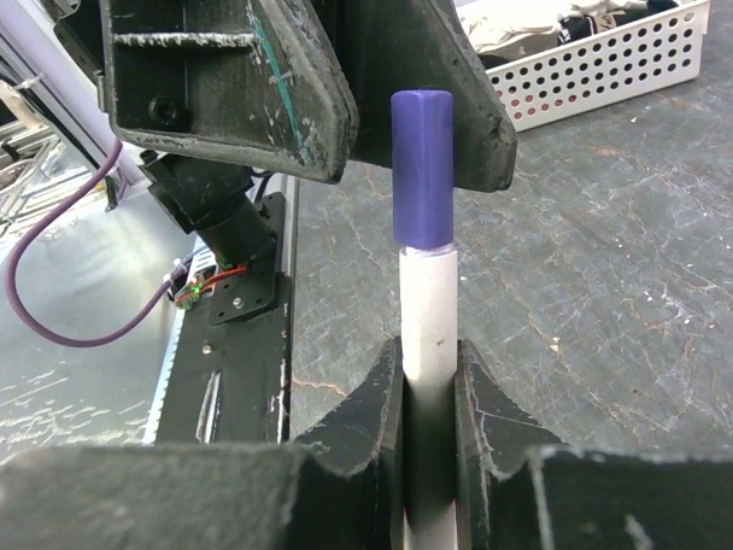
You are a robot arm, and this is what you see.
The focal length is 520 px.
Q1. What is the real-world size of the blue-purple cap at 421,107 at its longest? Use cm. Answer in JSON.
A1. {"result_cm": 3.0}

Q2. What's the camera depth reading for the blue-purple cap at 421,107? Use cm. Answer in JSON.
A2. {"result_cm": 9.5}

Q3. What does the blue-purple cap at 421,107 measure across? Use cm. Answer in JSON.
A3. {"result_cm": 1.2}

